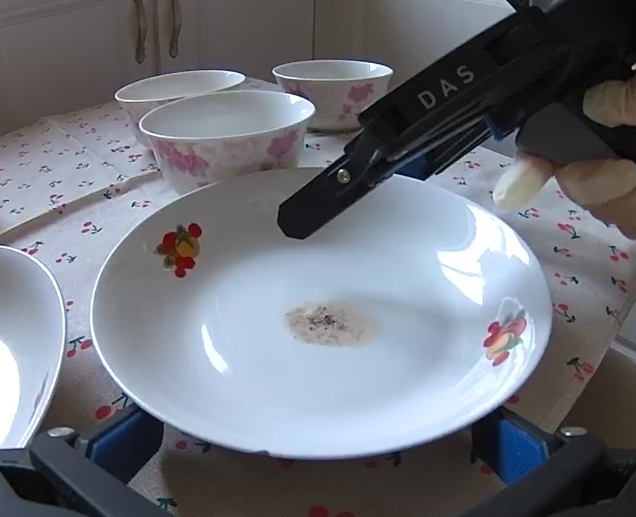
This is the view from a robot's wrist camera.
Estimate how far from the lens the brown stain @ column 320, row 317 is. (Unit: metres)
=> about 0.188 m
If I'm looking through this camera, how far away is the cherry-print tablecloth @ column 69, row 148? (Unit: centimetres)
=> about 40.1 cm
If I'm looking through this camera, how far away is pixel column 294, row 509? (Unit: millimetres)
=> about 127 mm
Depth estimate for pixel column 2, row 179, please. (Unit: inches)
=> about 13.8 in
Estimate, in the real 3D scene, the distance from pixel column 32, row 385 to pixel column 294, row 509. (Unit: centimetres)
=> about 11.2 cm
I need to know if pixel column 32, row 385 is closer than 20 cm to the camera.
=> yes
